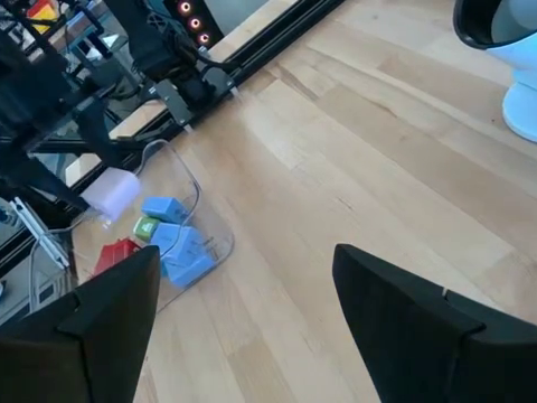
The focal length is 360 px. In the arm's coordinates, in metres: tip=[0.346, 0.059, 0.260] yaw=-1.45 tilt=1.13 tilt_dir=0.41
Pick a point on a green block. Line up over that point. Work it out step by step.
Green block: pixel (147, 223)
Spot straight below the gripper: below the picture
Offset right in the picture ≈ -0.255 m
Offset up in the picture ≈ 0.241 m
Picture right, in the arm's axes = (cos(yaw), sin(yaw)) = (cos(-1.45), sin(-1.45)) = (0.121, -0.993)
Picture up, in the arm's axes = (-sin(yaw), cos(yaw)) = (0.993, 0.121)
Move = offset right × picture right + offset up × picture up = -0.255 × (0.121, -0.993) + 0.241 × (0.993, 0.121) = (0.208, 0.282) m
Goal = tip + move = (0.346, 0.059) + (0.208, 0.282) = (0.554, 0.341) m
Length of the move = √(0.208² + 0.282²) = 0.350 m
Lined up before the move (within 0.02 m)? 0.350 ≥ 0.02, so no
